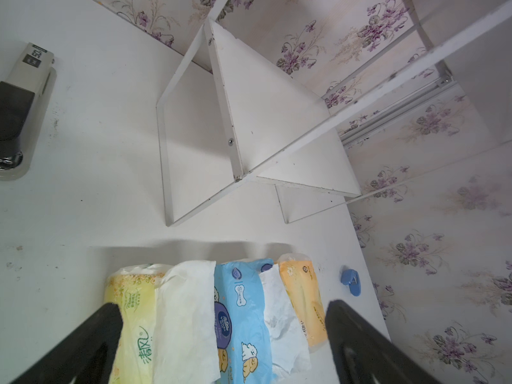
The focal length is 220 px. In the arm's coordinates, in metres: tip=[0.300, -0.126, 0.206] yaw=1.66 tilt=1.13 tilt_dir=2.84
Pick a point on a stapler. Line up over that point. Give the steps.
Stapler: pixel (8, 123)
Going straight down, the gripper lands at: (111, 317)
Offset right in the picture ≈ -0.131 m
Offset up in the picture ≈ 0.138 m
Picture right, in the arm's axes = (cos(yaw), sin(yaw)) = (cos(1.66), sin(1.66)) = (-0.089, 0.996)
Picture up, in the arm's axes = (-sin(yaw), cos(yaw)) = (-0.996, -0.089)
Move = offset right × picture right + offset up × picture up = -0.131 × (-0.089, 0.996) + 0.138 × (-0.996, -0.089) = (-0.126, -0.143) m
Target = tip + move = (0.300, -0.126) + (-0.126, -0.143) = (0.174, -0.269) m
Length of the move = √((-0.126)² + (-0.143)²) = 0.191 m
Lined up to begin with (within 0.02 m)? 0.191 ≥ 0.02, so no
